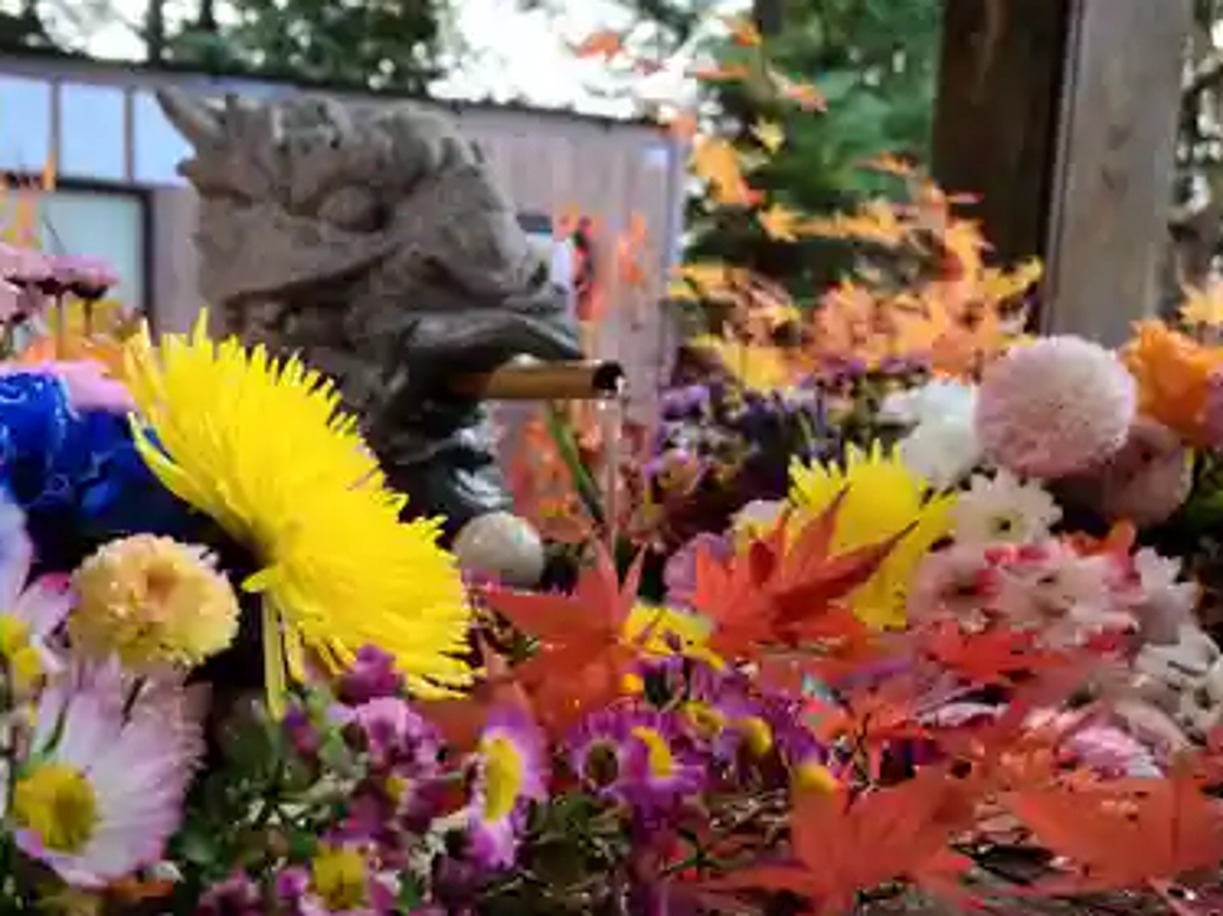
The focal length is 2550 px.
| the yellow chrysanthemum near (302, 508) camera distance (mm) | 780 |
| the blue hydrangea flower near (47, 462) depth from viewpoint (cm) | 82 |
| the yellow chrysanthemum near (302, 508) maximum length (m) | 0.15 |
